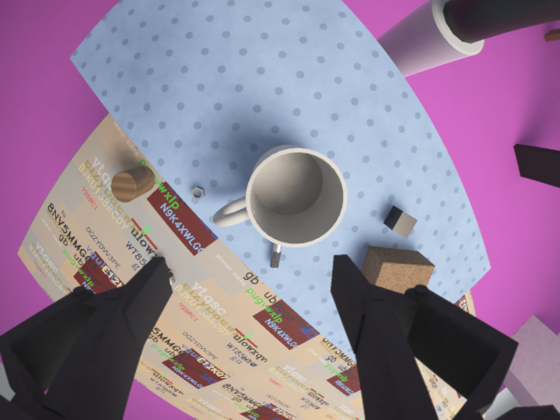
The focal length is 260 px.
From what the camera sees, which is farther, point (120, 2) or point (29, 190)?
point (29, 190)

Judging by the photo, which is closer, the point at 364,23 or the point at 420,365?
the point at 420,365

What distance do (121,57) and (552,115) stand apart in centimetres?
235.5

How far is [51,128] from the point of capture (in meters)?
0.895

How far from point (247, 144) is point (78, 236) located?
0.842 feet

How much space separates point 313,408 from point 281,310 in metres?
0.276

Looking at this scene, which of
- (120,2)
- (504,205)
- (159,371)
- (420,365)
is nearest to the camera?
(120,2)

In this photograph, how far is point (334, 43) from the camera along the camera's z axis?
0.222 metres

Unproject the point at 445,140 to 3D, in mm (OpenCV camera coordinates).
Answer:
(802, -338, 1030)

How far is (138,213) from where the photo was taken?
263 millimetres

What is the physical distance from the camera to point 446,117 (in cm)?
99.8

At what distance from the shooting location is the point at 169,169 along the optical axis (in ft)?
0.821

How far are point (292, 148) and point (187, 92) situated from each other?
5.45 inches

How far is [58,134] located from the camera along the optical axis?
91.0 cm

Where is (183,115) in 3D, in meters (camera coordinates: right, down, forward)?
(-0.099, -0.096, 0.236)

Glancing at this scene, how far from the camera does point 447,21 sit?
191mm

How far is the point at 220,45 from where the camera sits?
21.7 cm
